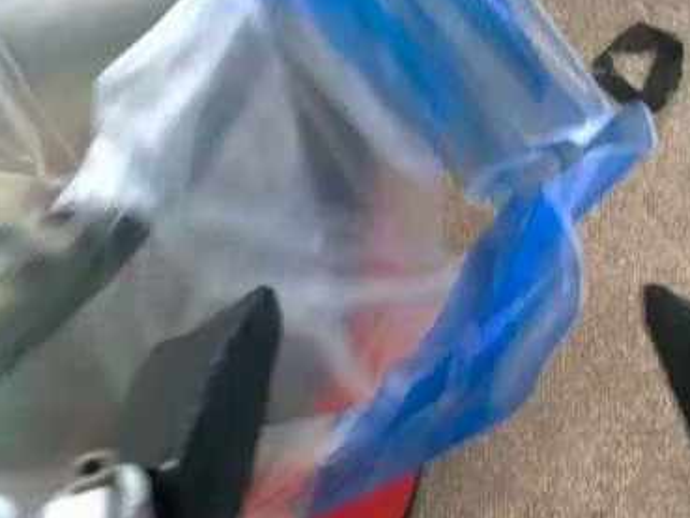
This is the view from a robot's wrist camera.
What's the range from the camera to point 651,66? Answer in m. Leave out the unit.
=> 0.44
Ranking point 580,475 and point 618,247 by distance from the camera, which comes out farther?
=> point 618,247
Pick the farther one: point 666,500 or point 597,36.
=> point 597,36
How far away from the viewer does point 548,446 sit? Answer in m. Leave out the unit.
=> 0.34
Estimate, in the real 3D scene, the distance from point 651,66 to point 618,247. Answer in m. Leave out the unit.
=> 0.13
